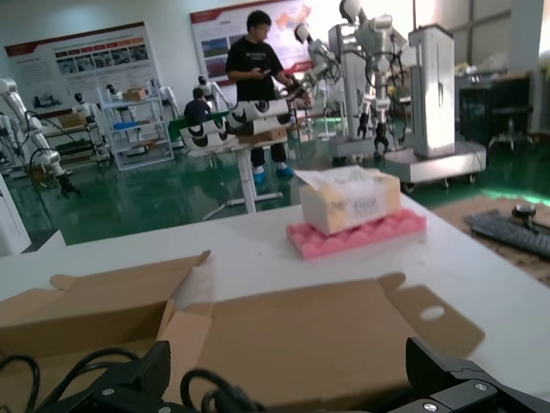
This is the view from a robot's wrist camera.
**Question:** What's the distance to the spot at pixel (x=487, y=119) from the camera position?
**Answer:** ~321.4 centimeters

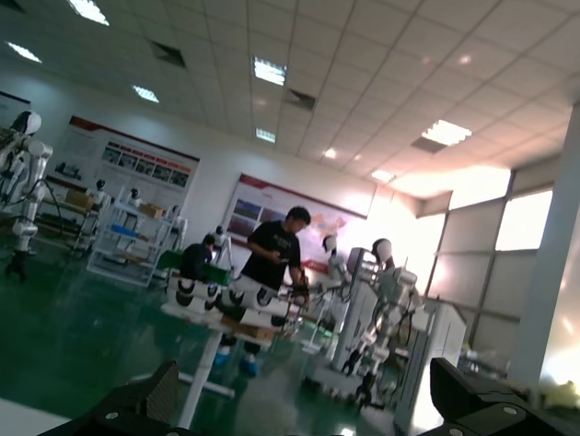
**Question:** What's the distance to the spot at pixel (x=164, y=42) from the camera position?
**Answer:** ~498.6 centimeters

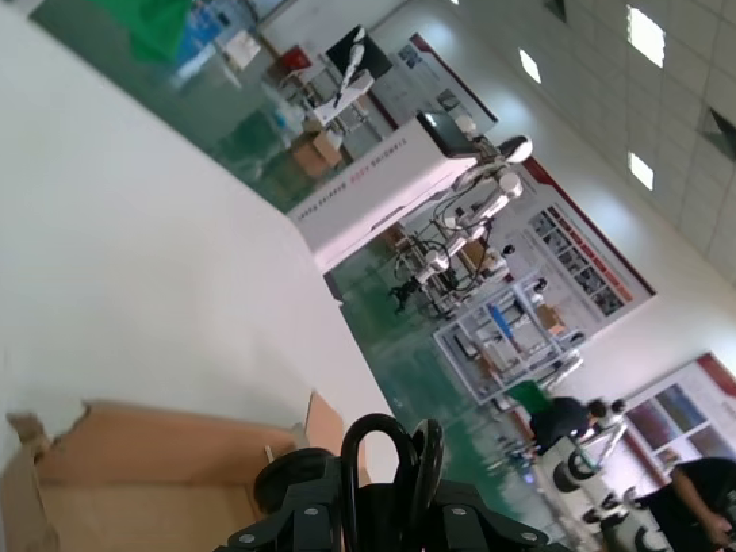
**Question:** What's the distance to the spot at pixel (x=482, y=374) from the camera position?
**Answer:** ~616.4 centimeters

